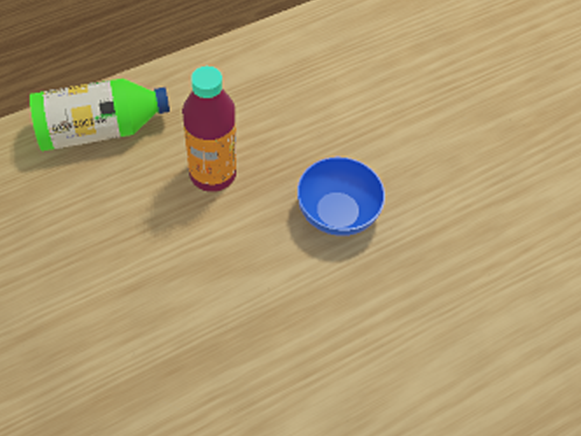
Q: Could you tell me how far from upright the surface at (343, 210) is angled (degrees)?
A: Around 90°
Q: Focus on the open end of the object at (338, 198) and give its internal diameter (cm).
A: Around 8.9 cm
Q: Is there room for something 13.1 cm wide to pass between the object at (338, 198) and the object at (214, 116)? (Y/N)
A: N
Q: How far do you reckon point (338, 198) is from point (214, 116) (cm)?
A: Around 18.2 cm
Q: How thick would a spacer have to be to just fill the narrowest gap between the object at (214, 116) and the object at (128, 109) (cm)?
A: Around 5.5 cm
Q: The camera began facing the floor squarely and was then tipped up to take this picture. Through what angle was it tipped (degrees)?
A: Around 31°
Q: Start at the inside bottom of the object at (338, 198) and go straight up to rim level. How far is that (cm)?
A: Around 3.5 cm
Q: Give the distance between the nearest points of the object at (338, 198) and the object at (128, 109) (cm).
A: Around 17.6 cm
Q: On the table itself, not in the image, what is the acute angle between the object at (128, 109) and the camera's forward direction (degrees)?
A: Around 71°
